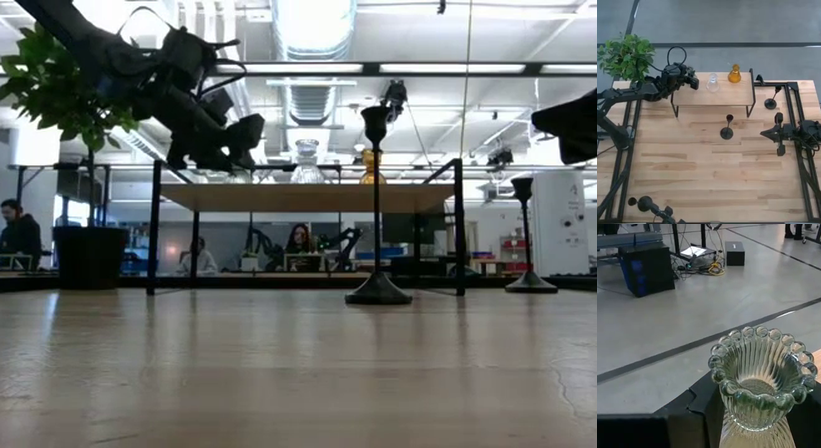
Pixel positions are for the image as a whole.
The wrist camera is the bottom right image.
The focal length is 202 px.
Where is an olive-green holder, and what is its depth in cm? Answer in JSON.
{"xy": [761, 379], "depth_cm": 9.0}
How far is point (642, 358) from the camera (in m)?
1.538
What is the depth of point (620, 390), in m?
1.305
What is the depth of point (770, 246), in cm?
386.0
